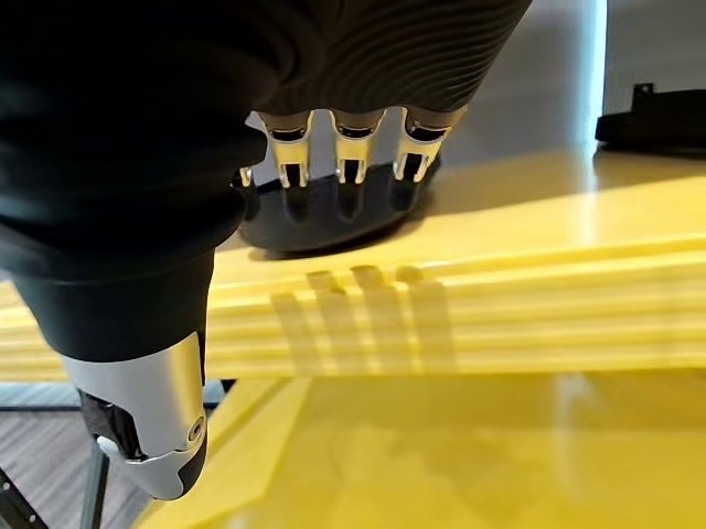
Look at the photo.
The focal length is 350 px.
Query: From the camera's point of view, how much farther is the spot at pixel [225, 440] than the spot at pixel [178, 429]? Answer in centimetres. Tell me briefly.
Result: 48.2 cm.
Query: What's the distance between the spot at pixel [456, 336] and the spot at pixel [420, 94]? Answer in centimetres. Answer in a sentence.
Result: My estimate is 11.4 cm.
Query: The spot at pixel [645, 255] is how far from the camera? Answer in centimetres. Answer in a sentence.
Result: It's about 14.0 cm away.
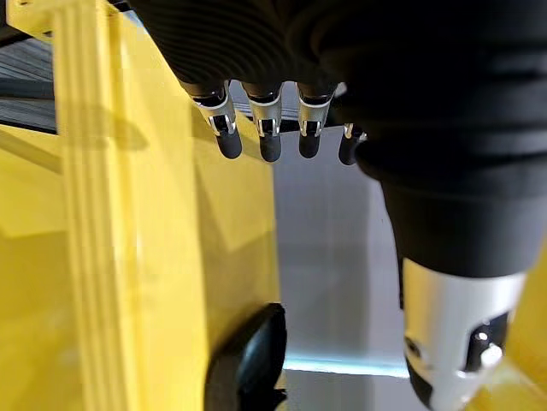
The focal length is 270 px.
Query: From the camera's point of view, how much farther is the spot at pixel [122, 105] than the spot at pixel [238, 14]? Answer in centimetres. Tell me briefly.
Result: 13.5 cm.
Query: What's the distance between the spot at pixel [41, 16] and the spot at pixel [134, 390]? Answer in centimetres. Answer in a sentence.
Result: My estimate is 29.1 cm.
Query: The spot at pixel [41, 16] is how far from the camera? Answer in centimetres. Answer in a sentence.
Result: It's about 20.2 cm away.
